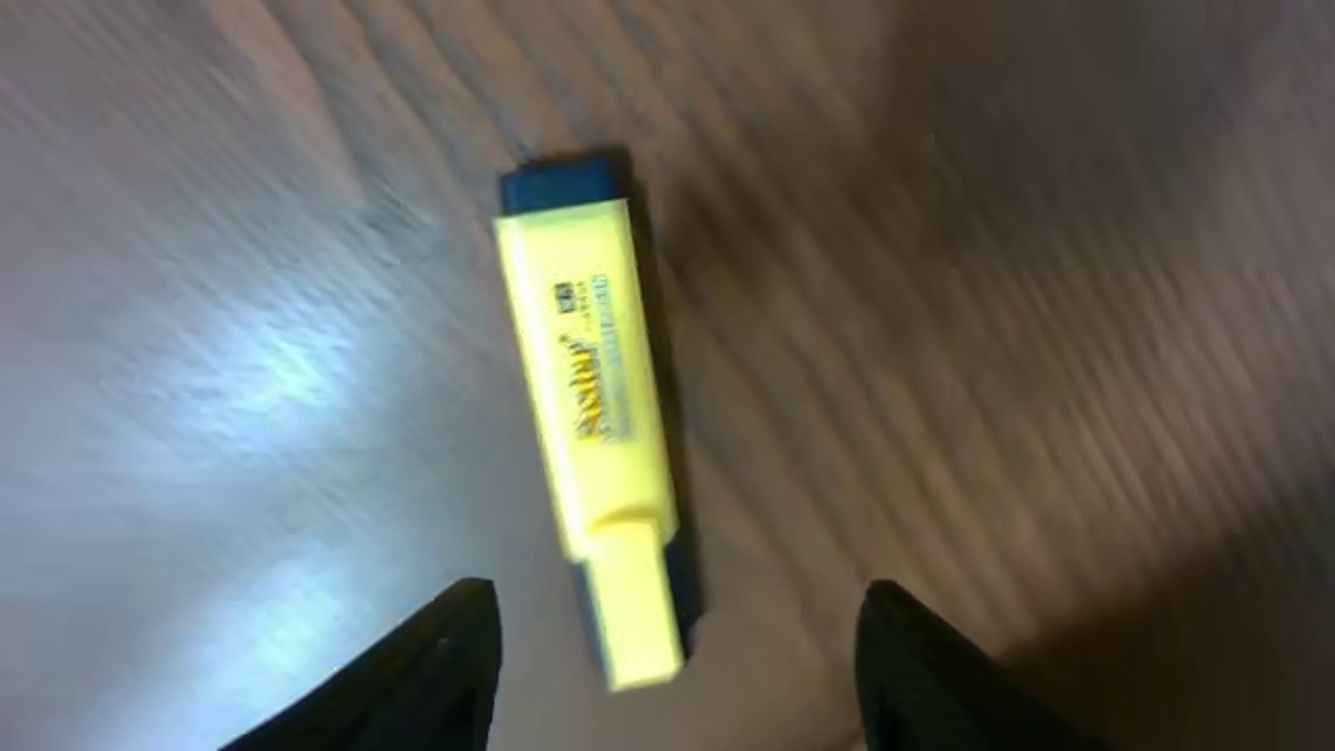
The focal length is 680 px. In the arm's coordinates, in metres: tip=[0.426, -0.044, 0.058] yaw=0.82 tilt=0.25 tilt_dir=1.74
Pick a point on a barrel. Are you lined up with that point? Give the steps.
Barrel: pixel (591, 397)
Going straight down, the gripper lands at: (632, 475)
Offset right in the image ≈ -0.008 m
Offset up in the image ≈ 0.017 m
Image right, in the arm's axes = (cos(yaw), sin(yaw)) = (cos(0.82), sin(0.82)) = (0.682, 0.731)
Image up, in the arm's axes = (-sin(yaw), cos(yaw)) = (-0.731, 0.682)
Move = offset right × image right + offset up × image up = -0.008 × (0.682, 0.731) + 0.017 × (-0.731, 0.682) = (-0.018, 0.006) m
New position = tip + move = (0.426, -0.044) + (-0.018, 0.006) = (0.408, -0.038) m
Length of the move = √((-0.018)² + 0.006²) = 0.019 m
Lined up (within 0.02 m)? 0.019 < 0.02, so yes
